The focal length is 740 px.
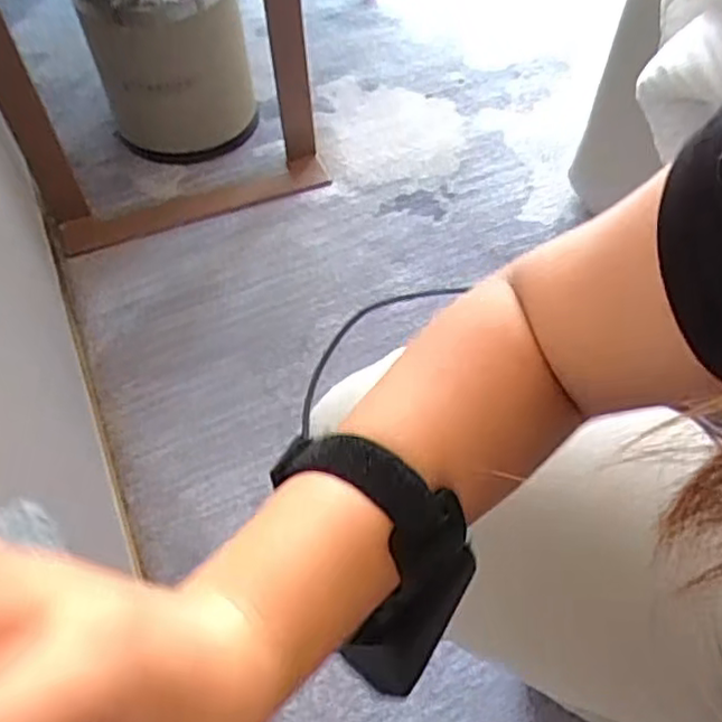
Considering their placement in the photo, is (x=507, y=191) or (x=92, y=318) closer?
(x=92, y=318)

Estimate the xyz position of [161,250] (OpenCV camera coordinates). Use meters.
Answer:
(-0.285, -0.159, 1.095)

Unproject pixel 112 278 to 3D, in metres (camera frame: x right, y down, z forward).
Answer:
(-0.346, -0.116, 1.069)

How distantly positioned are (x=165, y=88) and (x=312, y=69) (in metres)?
0.305

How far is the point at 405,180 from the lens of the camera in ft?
3.947

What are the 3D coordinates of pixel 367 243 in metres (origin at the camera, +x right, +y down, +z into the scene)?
(0.011, -0.175, 1.111)

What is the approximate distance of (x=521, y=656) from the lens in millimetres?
464

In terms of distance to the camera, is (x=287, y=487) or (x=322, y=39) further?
(x=322, y=39)

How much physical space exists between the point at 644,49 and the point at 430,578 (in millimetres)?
973

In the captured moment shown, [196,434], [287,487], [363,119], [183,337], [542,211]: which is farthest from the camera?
[363,119]

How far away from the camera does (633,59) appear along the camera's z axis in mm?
1010

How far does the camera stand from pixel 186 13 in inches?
41.56

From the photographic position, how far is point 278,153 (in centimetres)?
123.8

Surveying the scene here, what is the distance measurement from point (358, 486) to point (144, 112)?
1.095 meters

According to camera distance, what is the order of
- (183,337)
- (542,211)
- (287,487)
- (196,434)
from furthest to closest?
(542,211), (183,337), (196,434), (287,487)

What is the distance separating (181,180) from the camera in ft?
3.900

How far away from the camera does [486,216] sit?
3.791 ft

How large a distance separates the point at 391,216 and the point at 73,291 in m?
0.468

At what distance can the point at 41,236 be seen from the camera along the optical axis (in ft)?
3.424

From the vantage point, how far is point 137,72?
1132mm

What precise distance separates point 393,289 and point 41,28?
33.38 inches

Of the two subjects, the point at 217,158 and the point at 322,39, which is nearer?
the point at 217,158

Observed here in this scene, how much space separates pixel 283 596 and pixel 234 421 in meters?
0.700
